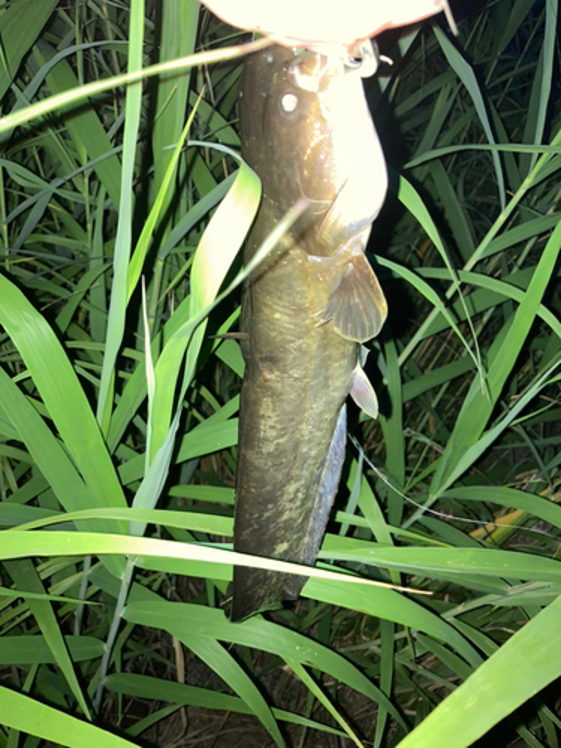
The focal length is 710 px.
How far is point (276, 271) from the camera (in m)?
0.592
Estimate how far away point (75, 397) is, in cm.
69.3
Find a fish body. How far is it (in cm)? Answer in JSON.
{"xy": [304, 307], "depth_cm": 59.9}
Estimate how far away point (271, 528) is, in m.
0.725
